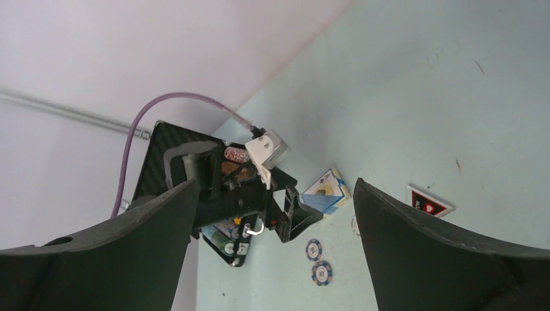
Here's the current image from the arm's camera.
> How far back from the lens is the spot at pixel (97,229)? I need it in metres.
Depth: 0.084m.
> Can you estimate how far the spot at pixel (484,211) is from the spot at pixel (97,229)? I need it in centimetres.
They're about 40.7cm apart.
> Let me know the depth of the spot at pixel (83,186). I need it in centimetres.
Around 82.7cm.
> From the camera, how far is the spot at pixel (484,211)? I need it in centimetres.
Looks like 34.2cm.
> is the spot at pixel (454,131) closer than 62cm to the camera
Yep
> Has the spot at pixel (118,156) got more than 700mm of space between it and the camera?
Yep
